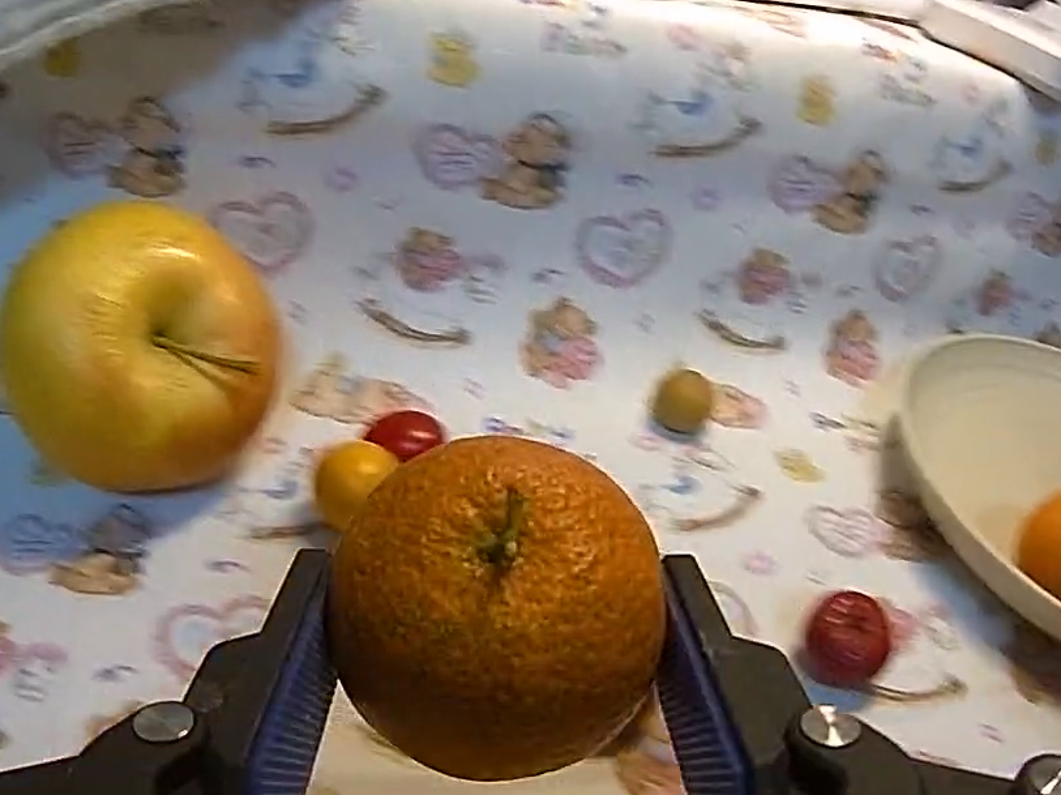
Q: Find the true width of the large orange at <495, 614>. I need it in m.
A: About 0.044 m
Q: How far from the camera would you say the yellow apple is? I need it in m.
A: About 0.208 m
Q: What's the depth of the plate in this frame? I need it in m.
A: About 0.301 m
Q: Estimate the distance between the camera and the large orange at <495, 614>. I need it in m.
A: About 0.093 m
